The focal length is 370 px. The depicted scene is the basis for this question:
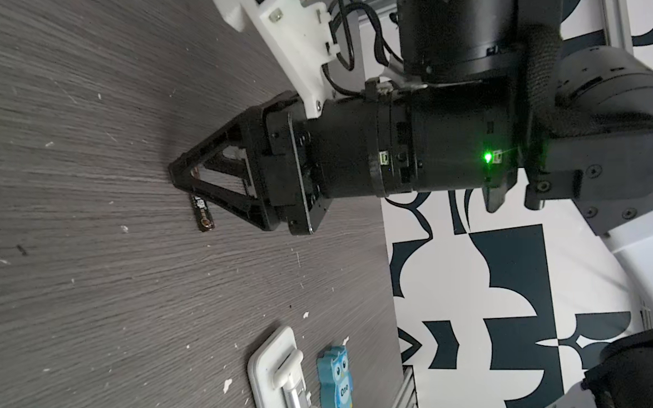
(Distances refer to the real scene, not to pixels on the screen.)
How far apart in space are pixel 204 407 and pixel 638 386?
0.341 m

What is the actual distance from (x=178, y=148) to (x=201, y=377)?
151mm

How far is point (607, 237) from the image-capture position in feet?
0.653

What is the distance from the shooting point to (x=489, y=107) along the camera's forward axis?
7.47 inches

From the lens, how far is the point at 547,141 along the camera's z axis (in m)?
0.171

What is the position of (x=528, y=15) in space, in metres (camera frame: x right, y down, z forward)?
(0.089, -0.077, 0.168)

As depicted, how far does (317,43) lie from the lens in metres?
0.221

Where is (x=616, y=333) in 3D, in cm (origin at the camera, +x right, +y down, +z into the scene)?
(52.5, 22.2, 64.5)

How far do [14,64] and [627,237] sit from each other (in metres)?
0.318

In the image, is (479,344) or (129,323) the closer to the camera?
(129,323)

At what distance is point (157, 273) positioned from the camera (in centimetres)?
23.4

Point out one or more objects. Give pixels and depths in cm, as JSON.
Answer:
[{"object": "pale handset", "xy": [272, 371], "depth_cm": 30.5}]

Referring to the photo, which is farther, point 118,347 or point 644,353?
point 644,353

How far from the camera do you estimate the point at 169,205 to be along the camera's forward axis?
0.830 ft

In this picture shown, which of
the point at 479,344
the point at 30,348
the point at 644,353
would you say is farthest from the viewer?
the point at 479,344

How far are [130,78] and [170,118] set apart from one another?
0.033 meters

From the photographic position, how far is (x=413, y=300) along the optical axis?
79.0cm

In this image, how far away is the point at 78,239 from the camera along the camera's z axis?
19.4 cm
